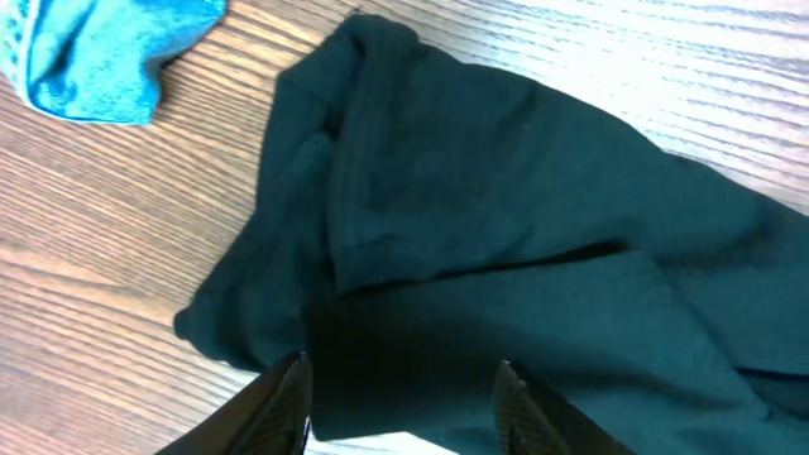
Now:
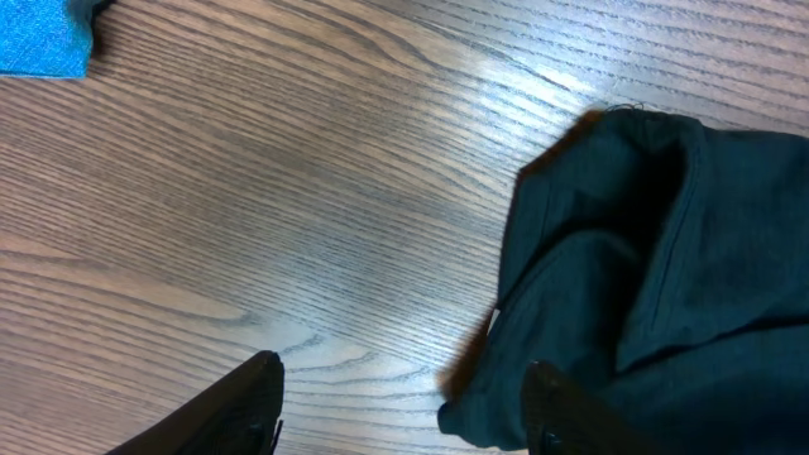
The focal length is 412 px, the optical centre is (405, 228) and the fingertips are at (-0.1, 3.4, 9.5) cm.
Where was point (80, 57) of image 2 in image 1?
[147, 108]
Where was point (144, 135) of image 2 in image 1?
[194, 176]
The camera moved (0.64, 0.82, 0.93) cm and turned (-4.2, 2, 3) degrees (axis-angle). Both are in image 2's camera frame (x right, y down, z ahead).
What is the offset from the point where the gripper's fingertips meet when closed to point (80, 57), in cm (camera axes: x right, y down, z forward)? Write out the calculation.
In image 1: (147, 108)
Lens distortion: small
Corrected for the turn = (147, 108) rotated by (4.2, -2, -3) degrees = (113, 86)
Shift in x = 113 − 80 = 33 px
Pixels from centre = 113 − 405 = -292 px
Depth = (focal length × move right − pixels from centre × move ahead) ÷ shift = (412 × 0.64 − (-292) × 0.93) ÷ 33 = (263.68 − (-271.56)) ÷ 33 = 535.24 ÷ 33 = 16.2 cm
Right of the camera ≈ -13.0 cm
Down from the camera ≈ -6.8 cm
Offset = (right, down, depth) − fingertips = (-13.0, -6.8, 16.2) − (-0.1, 3.4, 9.5) = (-12.9, -10.2, 6.7) cm
Between the fingers? no
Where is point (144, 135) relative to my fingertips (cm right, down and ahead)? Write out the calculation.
In image 1: (194, 176)
Lens distortion: small
Corrected for the turn = (194, 176) rotated by (4.2, -2, -3) degrees = (170, 156)
Shift in x = 170 − 144 = 26 px
Pixels from centre = 170 − 405 = -235 px
Depth = (focal length × move right − pixels from centre × move ahead) ÷ shift = (412 × 0.64 − (-235) × 0.93) ÷ 26 = (263.68 − (-218.55)) ÷ 26 = 482.23 ÷ 26 = 18.5 cm
Right of the camera = (x − centre x) × depth ÷ focal length = (144 − 405) × 18.5 ÷ 412 = -11.7 cm
Down from the camera = (y − centre y) × depth ÷ focal length = (135 − 228) × 18.5 ÷ 412 = -4.2 cm
Offset = (right, down, depth) − fingertips = (-11.7, -4.2, 18.5) − (-0.1, 3.4, 9.5) = (-11.6, -7.6, 9.0) cm
Between the fingers? no
